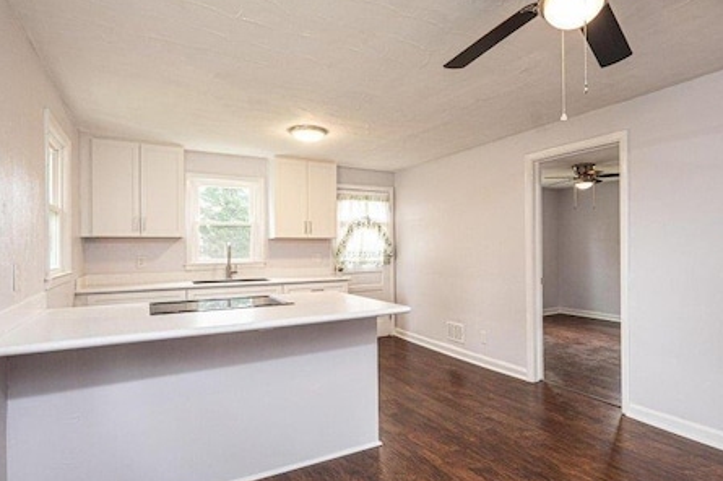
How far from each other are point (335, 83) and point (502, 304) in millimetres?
2638

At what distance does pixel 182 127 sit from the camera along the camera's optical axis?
3916 millimetres

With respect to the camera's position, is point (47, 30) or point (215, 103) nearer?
point (47, 30)

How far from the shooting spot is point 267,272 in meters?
5.23

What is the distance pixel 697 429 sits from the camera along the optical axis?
8.12ft

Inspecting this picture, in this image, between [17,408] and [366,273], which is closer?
[17,408]

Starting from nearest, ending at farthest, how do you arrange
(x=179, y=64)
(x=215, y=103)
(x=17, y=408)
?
(x=17, y=408) → (x=179, y=64) → (x=215, y=103)

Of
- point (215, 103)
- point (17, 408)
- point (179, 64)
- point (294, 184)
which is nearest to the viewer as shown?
point (17, 408)

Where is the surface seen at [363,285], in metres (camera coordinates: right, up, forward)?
(0.06, -0.62, 5.76)

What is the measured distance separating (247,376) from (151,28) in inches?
72.8

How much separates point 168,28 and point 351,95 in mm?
1196

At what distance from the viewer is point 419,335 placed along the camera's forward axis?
5.33 metres

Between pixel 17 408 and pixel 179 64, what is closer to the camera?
pixel 17 408

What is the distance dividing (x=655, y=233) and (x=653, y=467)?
1517 mm

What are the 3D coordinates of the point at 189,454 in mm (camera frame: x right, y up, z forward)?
(-881, -1119, 2258)

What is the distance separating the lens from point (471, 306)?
446 centimetres

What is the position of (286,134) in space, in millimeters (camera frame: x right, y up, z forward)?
(-677, 1006, 4055)

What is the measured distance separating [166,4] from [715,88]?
312 centimetres

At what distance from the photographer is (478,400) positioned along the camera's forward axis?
132 inches

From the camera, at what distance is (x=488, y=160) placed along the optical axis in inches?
168

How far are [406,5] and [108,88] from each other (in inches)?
87.7

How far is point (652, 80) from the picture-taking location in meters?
2.56

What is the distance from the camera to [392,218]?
5925mm
